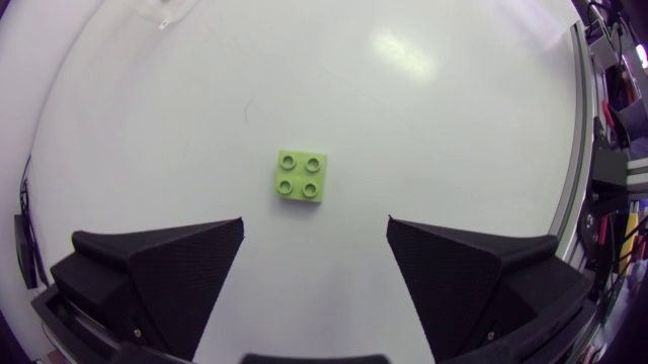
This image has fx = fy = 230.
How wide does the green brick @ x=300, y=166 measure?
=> about 3.1 cm
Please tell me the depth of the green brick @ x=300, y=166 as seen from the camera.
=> about 14.8 cm
